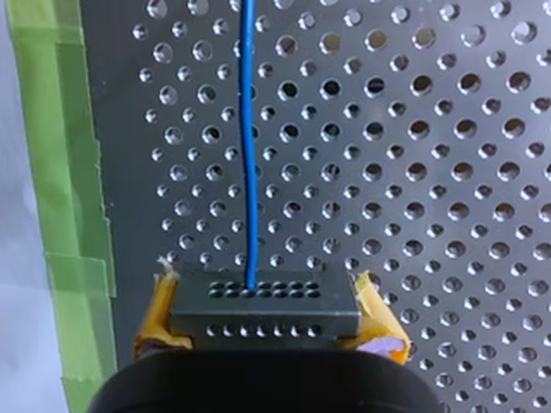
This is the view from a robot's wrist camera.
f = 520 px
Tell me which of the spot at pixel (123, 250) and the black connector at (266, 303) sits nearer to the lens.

the black connector at (266, 303)

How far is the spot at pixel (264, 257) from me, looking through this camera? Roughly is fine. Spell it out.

two hundred eighty-one millimetres

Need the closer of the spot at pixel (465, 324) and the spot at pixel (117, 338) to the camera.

the spot at pixel (465, 324)

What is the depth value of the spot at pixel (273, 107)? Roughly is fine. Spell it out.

two hundred fifty-two millimetres

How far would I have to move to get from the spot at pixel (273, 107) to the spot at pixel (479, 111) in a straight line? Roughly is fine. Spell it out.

ninety-three millimetres

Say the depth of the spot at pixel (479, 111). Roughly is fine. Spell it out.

two hundred thirty-seven millimetres

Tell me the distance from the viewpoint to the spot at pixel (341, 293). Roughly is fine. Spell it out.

one hundred sixteen millimetres

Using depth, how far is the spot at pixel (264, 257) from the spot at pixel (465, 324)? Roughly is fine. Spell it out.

one hundred eleven millimetres

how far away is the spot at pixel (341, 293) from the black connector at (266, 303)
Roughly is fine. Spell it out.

seventeen millimetres

